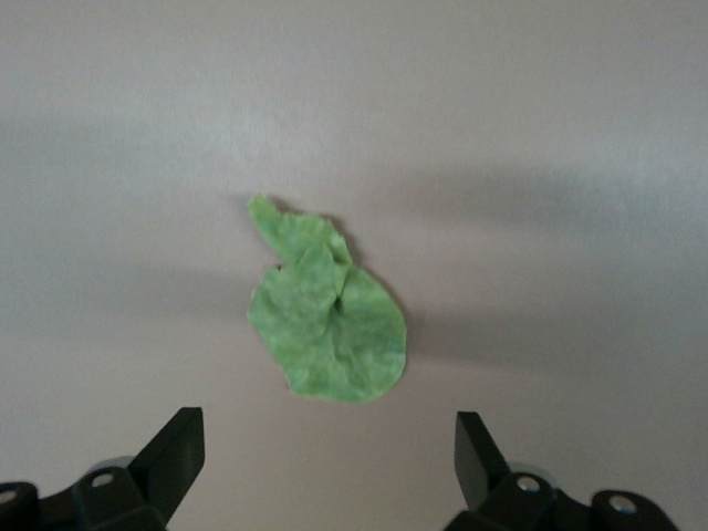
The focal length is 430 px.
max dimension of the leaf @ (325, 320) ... 15.7 cm.
